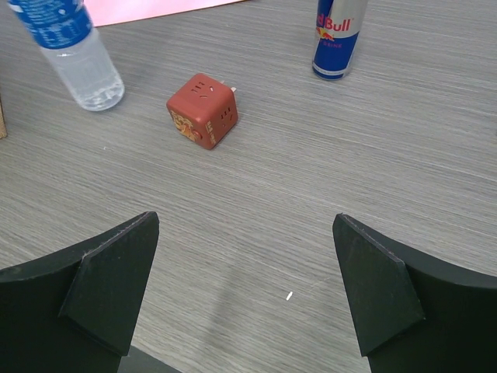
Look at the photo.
Along the gripper's pointing direction, the Red Bull can located at (338, 22) lies ahead of the fingertips by 0.261 metres.
Laterally, the small reddish-brown box located at (203, 108) lies away from the gripper tips by 0.048 metres left.
The along-axis distance from the fingertips to the small reddish-brown box located at (203, 108) works out to 0.188 metres.
The sideways correction needed to align the end effector with the Red Bull can located at (338, 22) is 0.098 metres right.
